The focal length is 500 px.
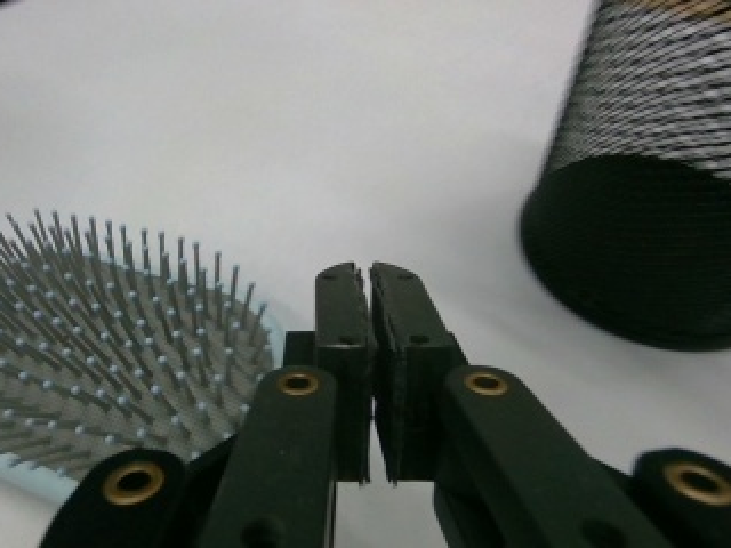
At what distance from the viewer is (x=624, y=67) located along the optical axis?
0.385ft

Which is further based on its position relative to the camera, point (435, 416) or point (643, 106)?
point (643, 106)

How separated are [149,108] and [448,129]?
0.150 m

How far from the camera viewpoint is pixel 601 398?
0.472 feet

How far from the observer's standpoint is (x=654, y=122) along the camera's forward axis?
0.115 m

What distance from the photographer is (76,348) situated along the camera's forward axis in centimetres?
11.2

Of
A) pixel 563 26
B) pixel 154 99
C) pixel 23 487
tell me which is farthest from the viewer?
pixel 563 26

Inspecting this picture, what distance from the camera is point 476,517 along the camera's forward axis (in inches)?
2.55

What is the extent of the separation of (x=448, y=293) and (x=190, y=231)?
100 mm

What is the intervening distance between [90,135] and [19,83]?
0.278 ft

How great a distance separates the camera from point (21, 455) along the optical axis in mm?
99

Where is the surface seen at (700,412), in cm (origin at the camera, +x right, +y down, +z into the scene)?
(8.9, 3.7, 14.1)

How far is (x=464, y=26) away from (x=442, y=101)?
7.7 centimetres

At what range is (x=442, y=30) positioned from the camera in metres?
0.282

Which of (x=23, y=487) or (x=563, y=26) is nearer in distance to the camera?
(x=23, y=487)

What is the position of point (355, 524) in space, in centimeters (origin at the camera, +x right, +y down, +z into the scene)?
(-0.3, 6.2, 12.4)

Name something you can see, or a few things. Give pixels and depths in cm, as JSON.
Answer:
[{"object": "brush", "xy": [65, 332], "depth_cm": 11.3}]

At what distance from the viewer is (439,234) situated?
0.605 ft
